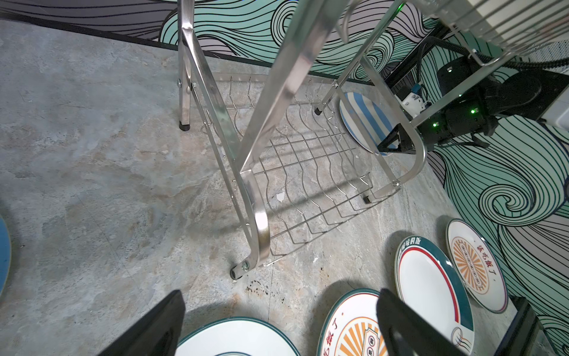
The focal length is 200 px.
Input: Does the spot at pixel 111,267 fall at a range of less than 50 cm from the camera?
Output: Yes
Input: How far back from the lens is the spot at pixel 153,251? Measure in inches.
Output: 9.4 in
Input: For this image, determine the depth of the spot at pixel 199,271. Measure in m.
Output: 0.251 m
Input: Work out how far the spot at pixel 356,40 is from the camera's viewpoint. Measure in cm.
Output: 57.2 cm
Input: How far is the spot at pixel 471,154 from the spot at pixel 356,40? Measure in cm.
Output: 47.0 cm
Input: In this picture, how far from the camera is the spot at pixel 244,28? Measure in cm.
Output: 44.0 cm
